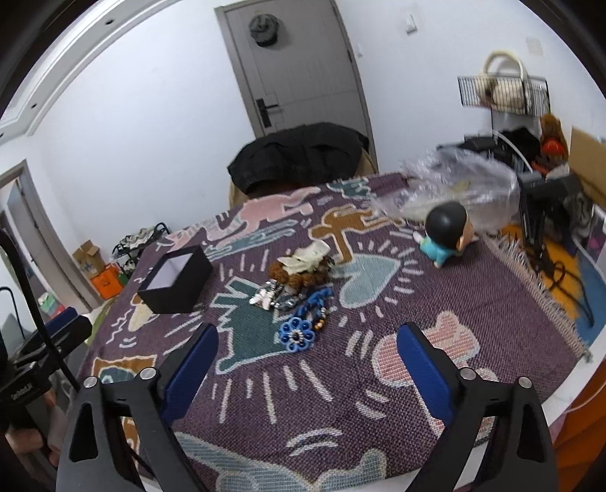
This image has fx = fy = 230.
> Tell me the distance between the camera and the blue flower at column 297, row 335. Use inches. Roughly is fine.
10 inches
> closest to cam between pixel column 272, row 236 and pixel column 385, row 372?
pixel column 385, row 372
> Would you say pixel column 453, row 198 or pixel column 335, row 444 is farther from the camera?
pixel column 453, row 198
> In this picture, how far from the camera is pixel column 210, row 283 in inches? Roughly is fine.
16 inches
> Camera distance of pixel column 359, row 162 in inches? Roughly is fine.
28 inches
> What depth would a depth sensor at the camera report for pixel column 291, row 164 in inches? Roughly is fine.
29 inches
